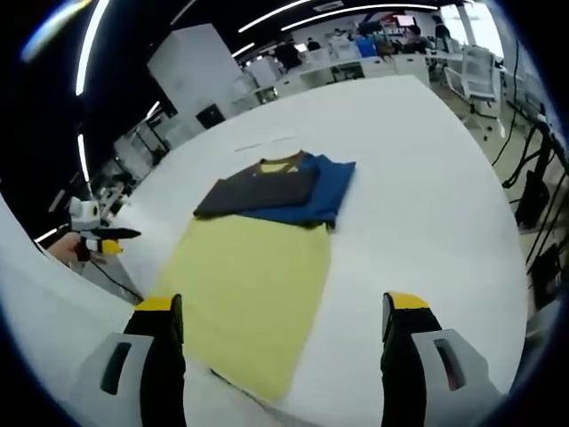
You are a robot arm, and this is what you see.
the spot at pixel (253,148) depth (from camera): 59.8 cm
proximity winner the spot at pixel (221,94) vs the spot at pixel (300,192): the spot at pixel (300,192)
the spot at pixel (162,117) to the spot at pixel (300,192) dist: 509.8 cm
